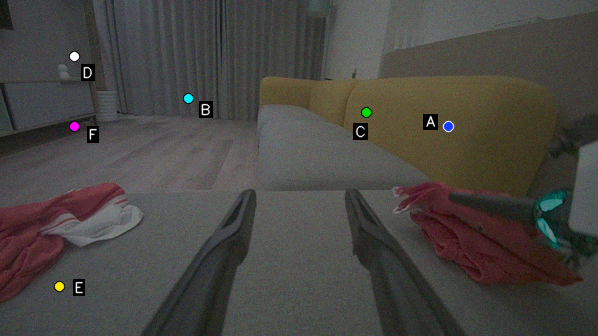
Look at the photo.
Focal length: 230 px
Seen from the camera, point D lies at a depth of 7.7 feet.
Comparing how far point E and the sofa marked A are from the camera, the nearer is point E.
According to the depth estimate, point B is 11.2 feet from the camera.
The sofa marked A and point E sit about 3.2 feet from each other.
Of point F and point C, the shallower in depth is point C.
